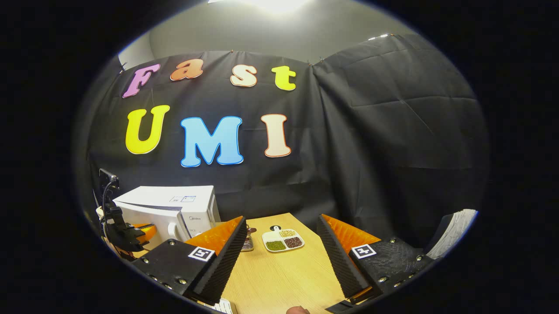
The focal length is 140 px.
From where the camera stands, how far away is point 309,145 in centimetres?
89.5

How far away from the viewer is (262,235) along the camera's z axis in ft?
1.661

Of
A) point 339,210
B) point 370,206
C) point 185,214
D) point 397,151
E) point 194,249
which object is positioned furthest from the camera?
point 339,210

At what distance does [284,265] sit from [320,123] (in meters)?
0.918

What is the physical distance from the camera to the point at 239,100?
75.0 cm

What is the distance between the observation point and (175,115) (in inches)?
22.78

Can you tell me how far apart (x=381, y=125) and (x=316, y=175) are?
53.2 centimetres

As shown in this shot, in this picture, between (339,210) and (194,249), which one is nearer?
(194,249)

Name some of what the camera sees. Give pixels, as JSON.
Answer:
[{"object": "desk", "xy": [284, 274]}]

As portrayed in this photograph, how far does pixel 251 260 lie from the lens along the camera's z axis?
1.146ft

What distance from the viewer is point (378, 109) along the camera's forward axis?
1.837ft

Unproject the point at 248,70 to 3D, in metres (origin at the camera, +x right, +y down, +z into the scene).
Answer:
(-0.228, -0.707, 0.771)

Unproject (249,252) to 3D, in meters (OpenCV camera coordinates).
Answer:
(-0.118, 0.386, 0.396)

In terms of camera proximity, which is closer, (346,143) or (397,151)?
(397,151)

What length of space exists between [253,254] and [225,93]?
937 millimetres

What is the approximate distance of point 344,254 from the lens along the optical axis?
0.066 m

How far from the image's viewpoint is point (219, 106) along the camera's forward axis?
2.284ft

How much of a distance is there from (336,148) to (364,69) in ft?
2.039
